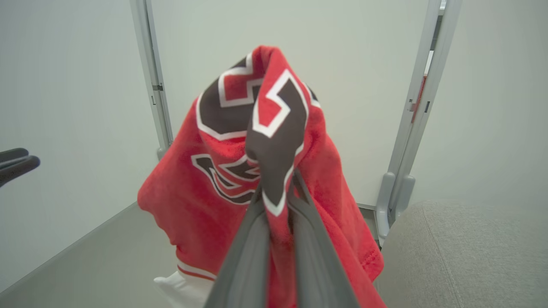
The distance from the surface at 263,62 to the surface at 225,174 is 5.7 cm.
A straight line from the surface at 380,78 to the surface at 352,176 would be 36.3 cm long.
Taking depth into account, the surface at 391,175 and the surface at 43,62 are 108.4 cm apart.
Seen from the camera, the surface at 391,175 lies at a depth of 74.8 cm.
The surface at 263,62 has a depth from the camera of 9.0 cm.
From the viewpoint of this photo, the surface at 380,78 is 66.0 cm away.
